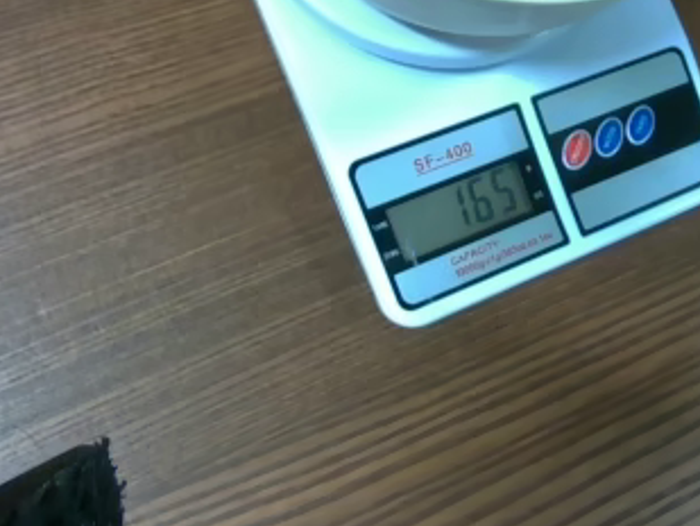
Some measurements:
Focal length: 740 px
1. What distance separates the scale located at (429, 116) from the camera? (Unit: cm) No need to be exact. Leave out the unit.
26
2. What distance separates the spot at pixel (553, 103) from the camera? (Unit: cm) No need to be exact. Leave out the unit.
26
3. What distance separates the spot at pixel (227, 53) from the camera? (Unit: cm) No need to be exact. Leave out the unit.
28
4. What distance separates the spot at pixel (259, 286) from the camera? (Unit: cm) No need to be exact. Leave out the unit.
27
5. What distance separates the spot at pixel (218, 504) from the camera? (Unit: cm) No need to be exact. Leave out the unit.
26
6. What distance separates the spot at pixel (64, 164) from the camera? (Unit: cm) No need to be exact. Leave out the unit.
27
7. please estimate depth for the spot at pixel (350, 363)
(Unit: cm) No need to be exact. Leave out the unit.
27
